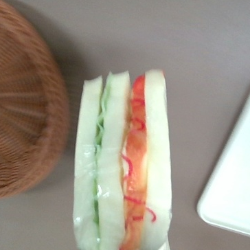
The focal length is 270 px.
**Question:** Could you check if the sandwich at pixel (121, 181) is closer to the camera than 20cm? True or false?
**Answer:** True

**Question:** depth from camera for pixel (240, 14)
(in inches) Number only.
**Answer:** 13.8

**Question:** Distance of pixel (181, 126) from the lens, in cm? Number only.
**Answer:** 40.5

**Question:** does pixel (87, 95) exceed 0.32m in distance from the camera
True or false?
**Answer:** False

